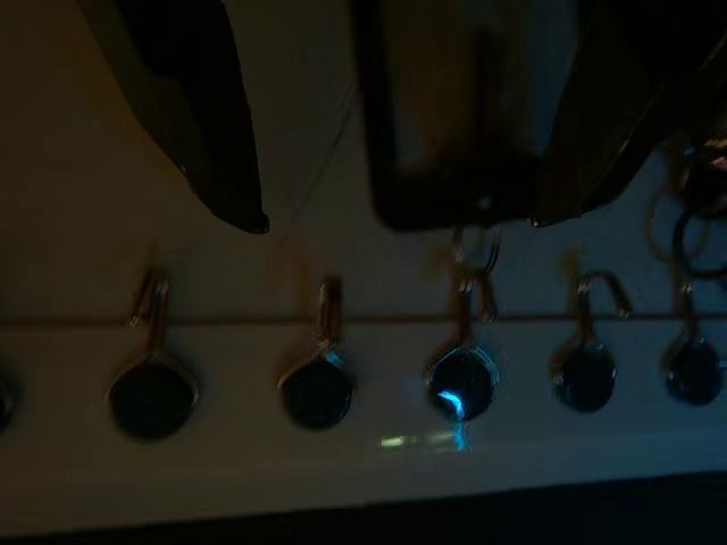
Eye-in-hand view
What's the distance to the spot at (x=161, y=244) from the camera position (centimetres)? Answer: 12.2
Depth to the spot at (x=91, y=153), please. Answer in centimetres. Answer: 11.7
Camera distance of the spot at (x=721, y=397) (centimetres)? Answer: 15.7
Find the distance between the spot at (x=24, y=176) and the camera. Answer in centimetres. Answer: 11.5
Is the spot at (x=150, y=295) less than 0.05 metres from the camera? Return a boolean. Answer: false
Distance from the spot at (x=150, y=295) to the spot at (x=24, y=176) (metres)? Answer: 0.044
